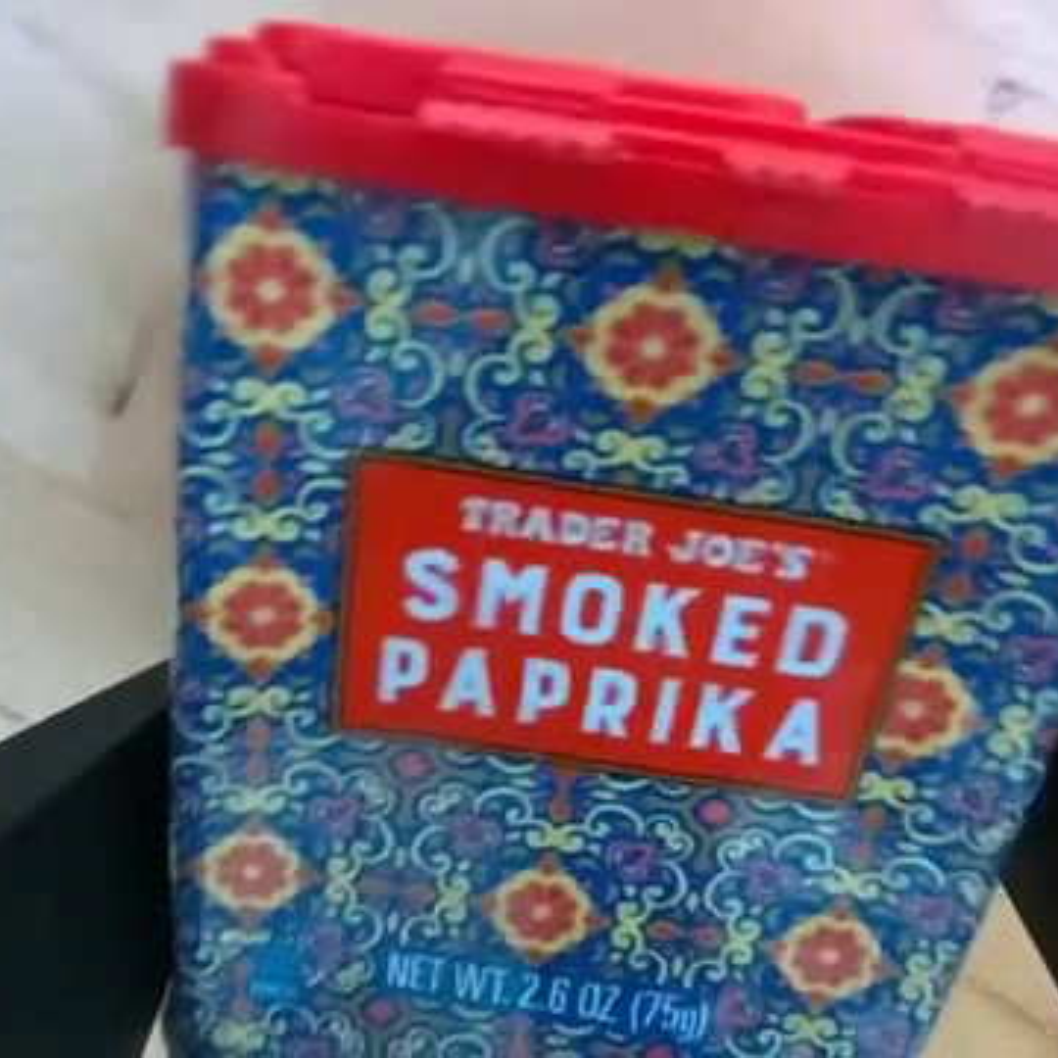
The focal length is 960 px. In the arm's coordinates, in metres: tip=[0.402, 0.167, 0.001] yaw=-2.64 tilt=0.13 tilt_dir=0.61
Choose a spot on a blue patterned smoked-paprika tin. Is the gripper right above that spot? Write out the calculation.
Blue patterned smoked-paprika tin: at (677, 615)
Going straight down, the gripper lands at: (615, 687)
Error right in the picture ≈ 0.004 m
Error up in the picture ≈ 0.028 m
Picture right, in the arm's axes = (cos(yaw), sin(yaw)) = (cos(-2.64), sin(-2.64)) = (-0.877, -0.481)
Picture up, in the arm's axes = (-sin(yaw), cos(yaw)) = (0.481, -0.877)
Move = error right × picture right + error up × picture up = 0.004 × (-0.877, -0.481) + 0.028 × (0.481, -0.877) = (0.010, -0.026) m
Target = tip + move = (0.402, 0.167) + (0.010, -0.026) = (0.412, 0.141) m
Length of the move = √(0.010² + (-0.026)²) = 0.028 m
Lined up (within 0.02 m)? 0.028 ≥ 0.02, so no
